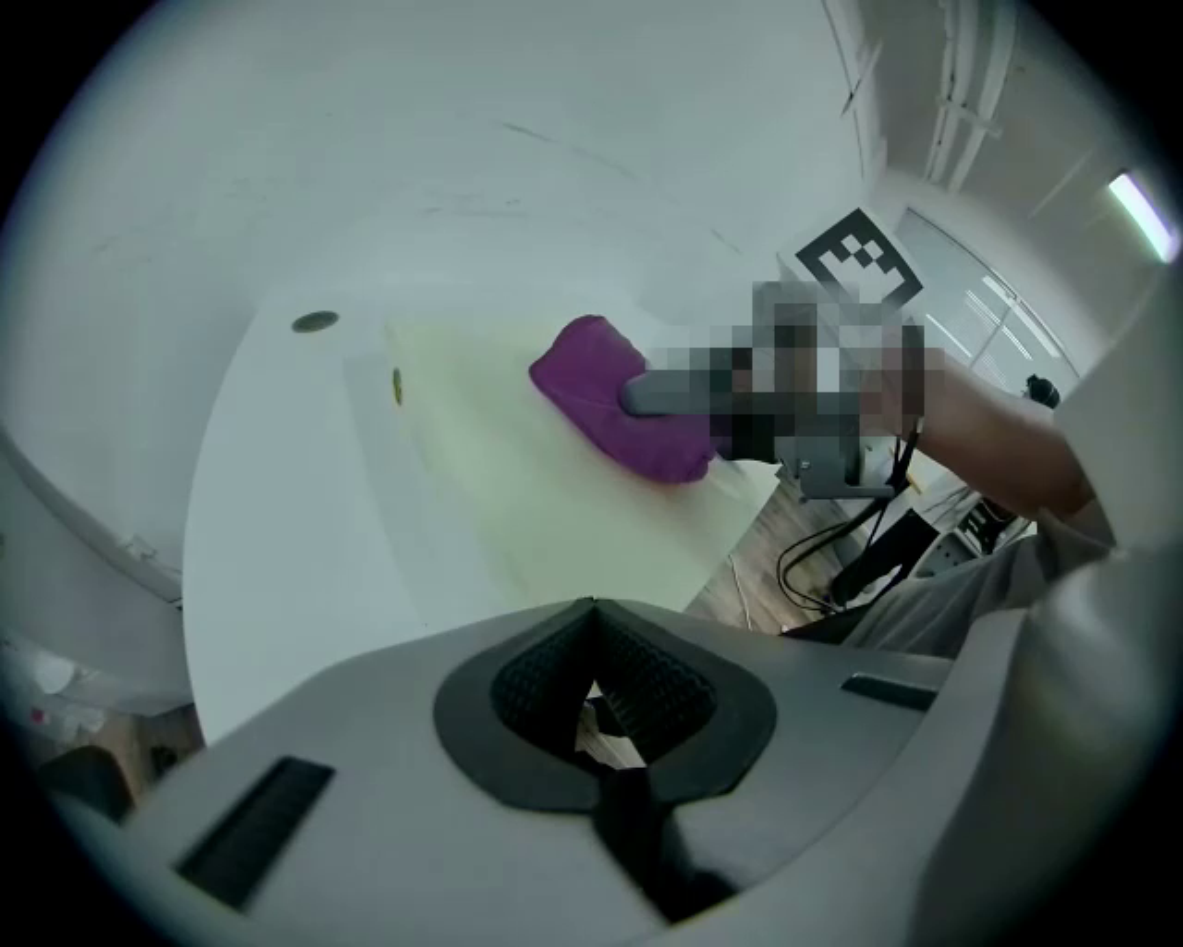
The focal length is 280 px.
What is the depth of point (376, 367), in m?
0.252
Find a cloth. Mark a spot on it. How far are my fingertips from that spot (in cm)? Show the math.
Where the fingertips would meet: at (612, 600), depth ≈ 11.0 cm
Cloth: at (610, 409), depth ≈ 19.3 cm
Ahead = object depth − fingertip depth = 19.3 − 11.0 = 8.3 cm
Right of the fingertips ≈ 0.4 cm
Down from the fingertips ≈ -9.7 cm
Distance = √(ahead² + right² + down²) = √(8.3² + 0.4² + (-9.7)²) = 12.8 cm
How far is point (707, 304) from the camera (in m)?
1.048
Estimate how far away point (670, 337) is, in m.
0.690
